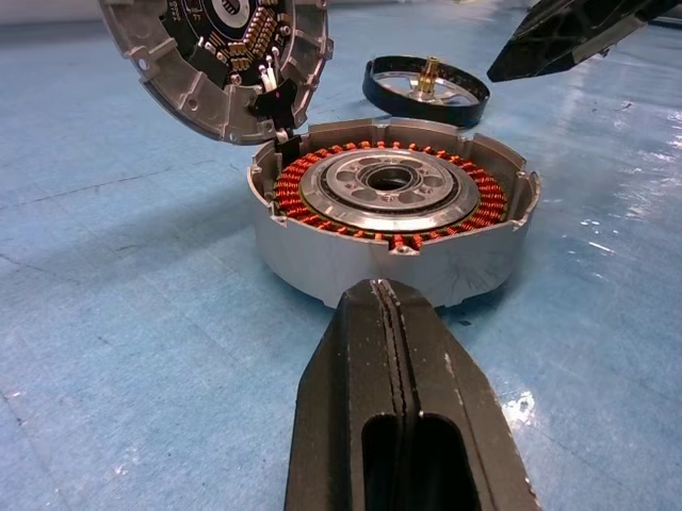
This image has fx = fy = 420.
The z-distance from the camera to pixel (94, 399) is 102 mm.
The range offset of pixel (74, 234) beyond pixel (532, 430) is 53 mm.
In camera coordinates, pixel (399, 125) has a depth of 178 mm.
